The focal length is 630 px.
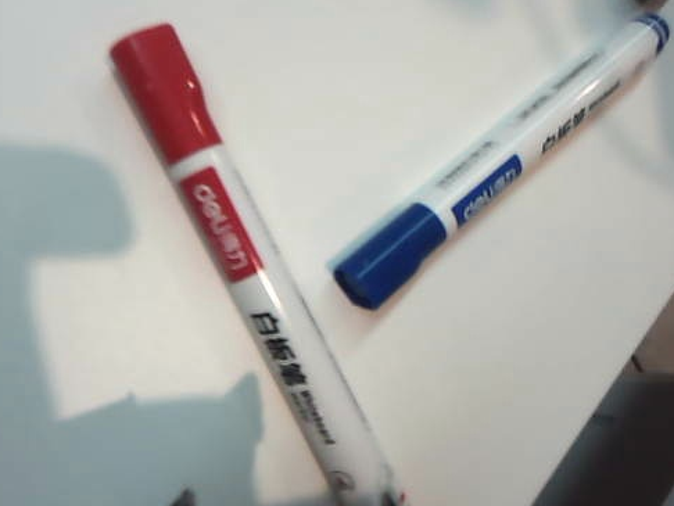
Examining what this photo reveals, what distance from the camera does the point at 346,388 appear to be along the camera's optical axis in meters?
0.17

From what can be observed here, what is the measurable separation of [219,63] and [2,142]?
5.6 cm

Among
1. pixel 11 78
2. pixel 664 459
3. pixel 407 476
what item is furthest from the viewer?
pixel 664 459

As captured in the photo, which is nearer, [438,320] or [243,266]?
[243,266]

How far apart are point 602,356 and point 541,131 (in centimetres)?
7.9

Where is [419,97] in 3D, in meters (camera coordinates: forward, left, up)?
(0.191, -0.025, 0.047)

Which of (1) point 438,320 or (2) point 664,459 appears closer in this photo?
(1) point 438,320

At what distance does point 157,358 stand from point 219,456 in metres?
0.03

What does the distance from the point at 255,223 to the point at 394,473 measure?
7.9 cm

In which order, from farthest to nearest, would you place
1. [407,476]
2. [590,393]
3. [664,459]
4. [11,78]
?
[664,459], [590,393], [407,476], [11,78]

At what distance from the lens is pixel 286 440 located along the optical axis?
16.8 centimetres

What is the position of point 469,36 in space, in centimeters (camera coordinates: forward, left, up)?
(19.9, -4.2, 6.8)

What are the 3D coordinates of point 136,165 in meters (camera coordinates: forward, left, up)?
(0.159, 0.050, 0.022)

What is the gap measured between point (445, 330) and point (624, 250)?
76mm

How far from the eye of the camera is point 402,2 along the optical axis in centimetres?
19.1

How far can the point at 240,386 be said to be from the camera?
164 mm

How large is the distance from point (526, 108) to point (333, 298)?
8.6 centimetres

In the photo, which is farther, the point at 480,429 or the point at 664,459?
the point at 664,459

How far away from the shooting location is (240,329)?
0.17 metres

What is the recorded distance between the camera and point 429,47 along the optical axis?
0.19 meters

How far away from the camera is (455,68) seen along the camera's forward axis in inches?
7.73

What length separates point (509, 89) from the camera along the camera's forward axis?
20.3 cm

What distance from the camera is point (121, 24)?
161mm
